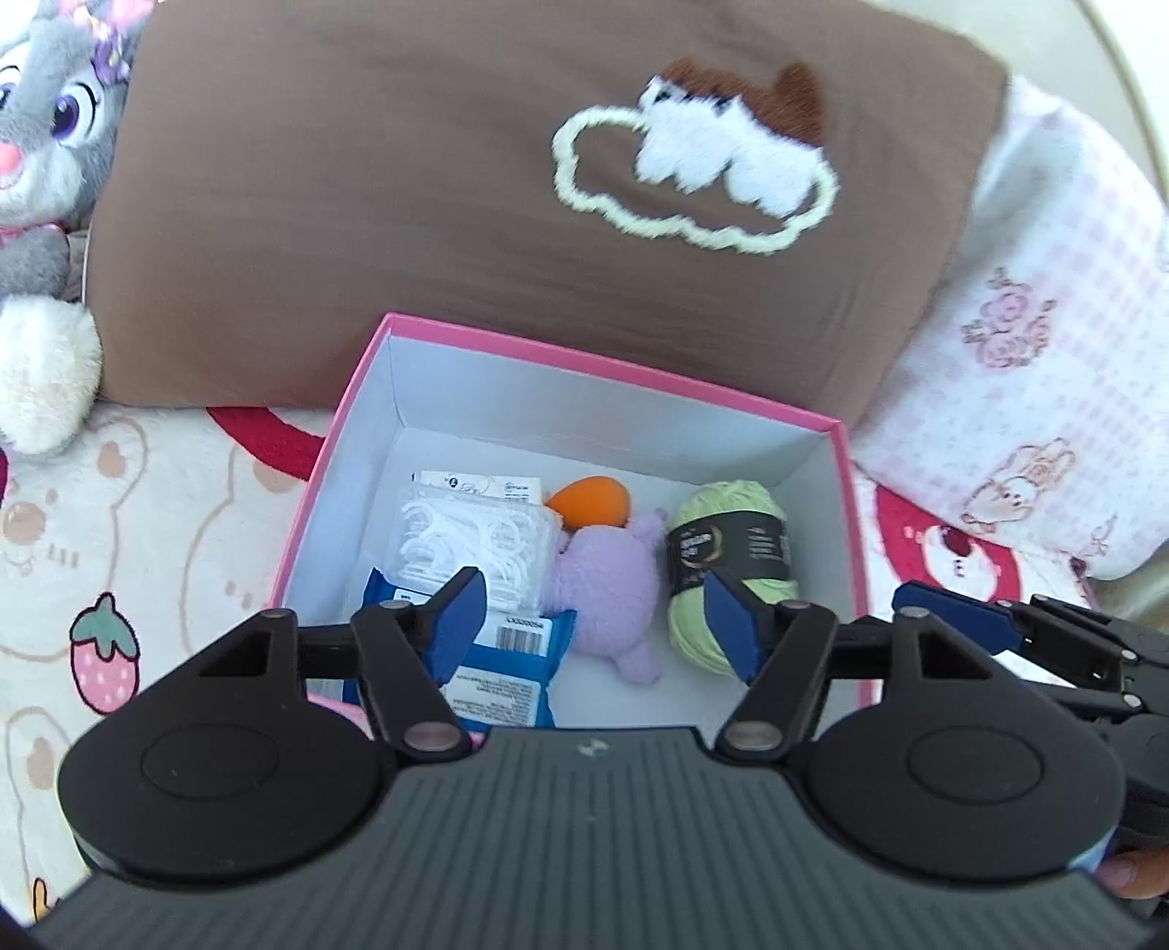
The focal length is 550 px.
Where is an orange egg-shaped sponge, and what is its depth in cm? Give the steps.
Pixel: (590, 501)
Edge pixels: (585, 477), (591, 526)
Size in the image = √((591 - 585)² + (526 - 477)²) = 49 px
Real size ≈ 3.1 cm
Depth = focal length × real size / size in the image = 550 × 3.1 / 49 = 34.8 cm
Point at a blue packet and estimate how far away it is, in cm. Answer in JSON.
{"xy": [505, 673], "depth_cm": 27.0}
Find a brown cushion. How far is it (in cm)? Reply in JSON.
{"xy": [512, 183], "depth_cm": 26.2}
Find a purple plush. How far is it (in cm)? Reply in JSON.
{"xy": [607, 593], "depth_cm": 29.9}
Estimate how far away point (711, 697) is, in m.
0.312
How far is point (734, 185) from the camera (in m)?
0.257
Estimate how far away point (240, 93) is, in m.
0.229
